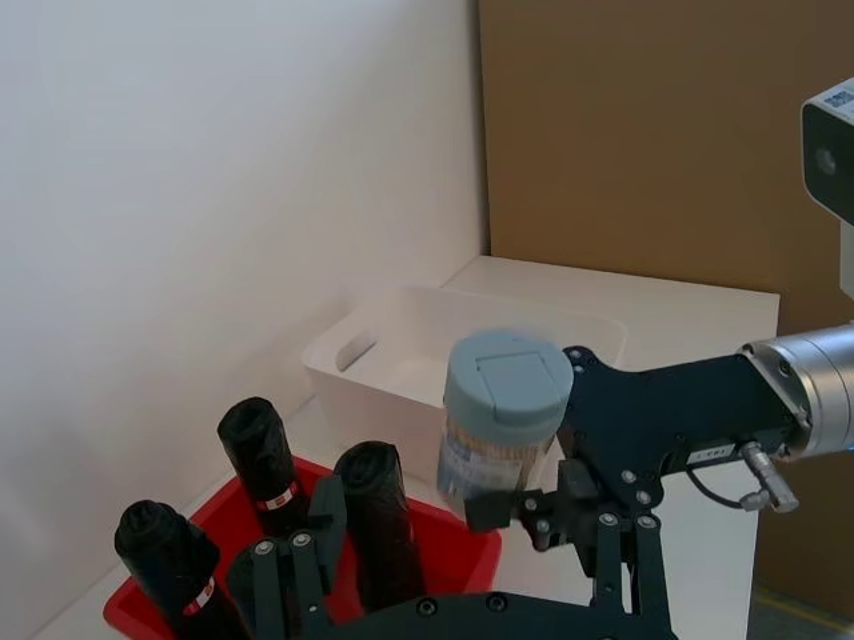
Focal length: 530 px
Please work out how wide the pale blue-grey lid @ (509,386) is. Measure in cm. 4.5 cm
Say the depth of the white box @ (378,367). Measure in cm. 65.2 cm
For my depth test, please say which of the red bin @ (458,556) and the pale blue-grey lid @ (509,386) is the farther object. the red bin
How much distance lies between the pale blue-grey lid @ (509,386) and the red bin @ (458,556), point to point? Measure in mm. 271 mm
